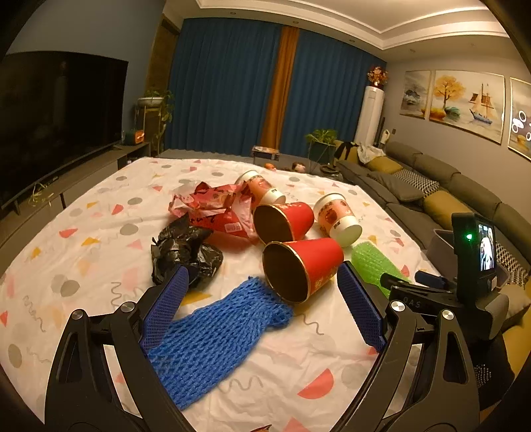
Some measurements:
What distance is the paper cup located at (x=334, y=215) from the camera at?
A) 52.6 cm
B) 84.6 cm
C) 32.7 cm
=> C
How wide is the paper cup located at (x=334, y=215), for grasping purposes?
A) 5.8 cm
B) 3.4 cm
=> A
